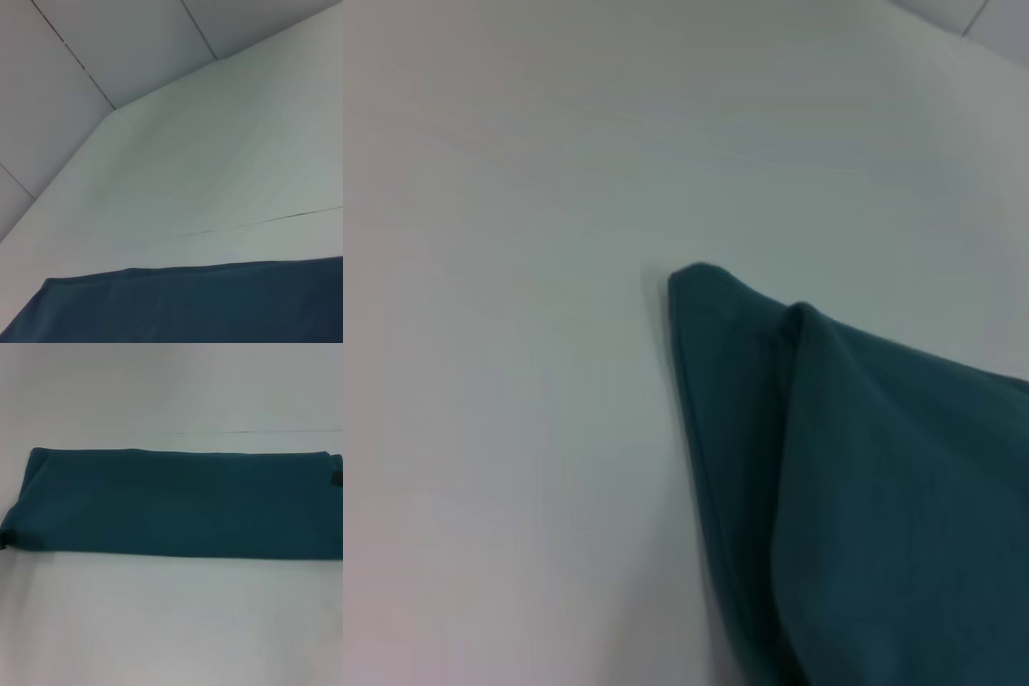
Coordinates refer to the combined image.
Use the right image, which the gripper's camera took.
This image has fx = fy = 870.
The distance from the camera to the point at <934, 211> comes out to 538mm.
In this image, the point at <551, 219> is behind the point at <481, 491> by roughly 107mm.
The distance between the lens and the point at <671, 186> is 397mm.
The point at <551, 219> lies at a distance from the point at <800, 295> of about 116mm.
